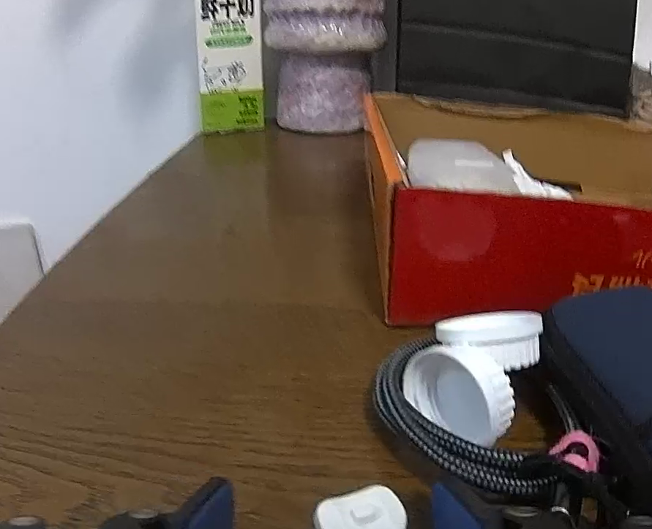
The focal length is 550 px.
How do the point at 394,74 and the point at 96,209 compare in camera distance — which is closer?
the point at 394,74

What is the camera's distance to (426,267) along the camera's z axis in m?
0.24

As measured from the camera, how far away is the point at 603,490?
0.461 feet

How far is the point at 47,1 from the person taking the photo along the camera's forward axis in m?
0.66

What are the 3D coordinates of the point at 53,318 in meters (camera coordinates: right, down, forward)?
(-0.152, 0.025, 0.277)

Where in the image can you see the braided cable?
[441, 443]

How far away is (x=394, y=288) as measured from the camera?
249mm

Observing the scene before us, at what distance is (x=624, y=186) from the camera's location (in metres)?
0.45

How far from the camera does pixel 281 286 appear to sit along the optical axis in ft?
0.98

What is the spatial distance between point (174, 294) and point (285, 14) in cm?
37.8

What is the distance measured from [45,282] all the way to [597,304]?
308mm

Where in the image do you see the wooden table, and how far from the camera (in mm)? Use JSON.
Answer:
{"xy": [134, 333], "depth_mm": 262}

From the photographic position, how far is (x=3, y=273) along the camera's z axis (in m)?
0.87

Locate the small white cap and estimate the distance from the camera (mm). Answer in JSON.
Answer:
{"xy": [361, 527], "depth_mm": 151}

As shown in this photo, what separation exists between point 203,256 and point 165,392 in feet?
0.42

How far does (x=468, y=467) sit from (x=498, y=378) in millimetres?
32

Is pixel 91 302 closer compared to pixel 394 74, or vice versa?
pixel 91 302

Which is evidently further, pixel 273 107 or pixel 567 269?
pixel 273 107

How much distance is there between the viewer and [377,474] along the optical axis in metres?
0.18

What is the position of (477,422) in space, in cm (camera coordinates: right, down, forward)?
(5.1, 5.2, 17.1)
